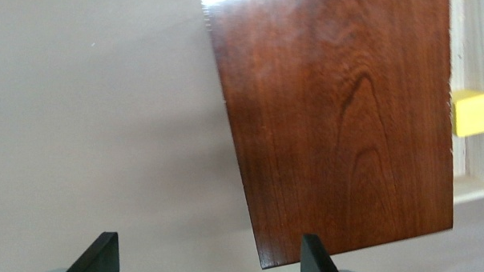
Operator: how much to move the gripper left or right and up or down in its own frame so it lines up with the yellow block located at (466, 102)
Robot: 317mm to the right, then 69mm up
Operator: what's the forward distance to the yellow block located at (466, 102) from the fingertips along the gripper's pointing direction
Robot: ~243mm
